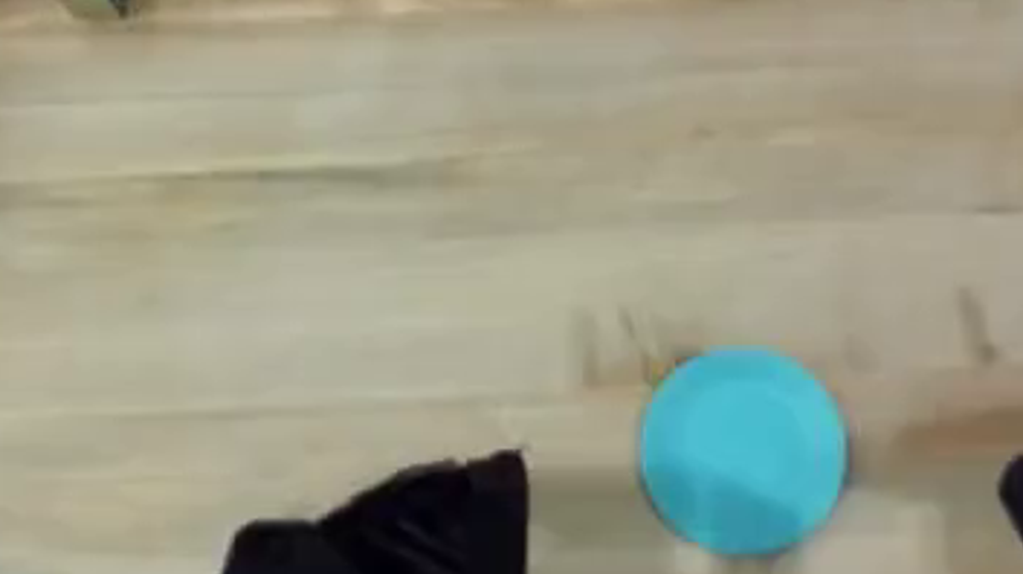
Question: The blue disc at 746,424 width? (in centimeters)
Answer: roughly 11.5 centimeters

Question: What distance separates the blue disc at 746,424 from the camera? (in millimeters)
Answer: The depth is 593 millimeters.

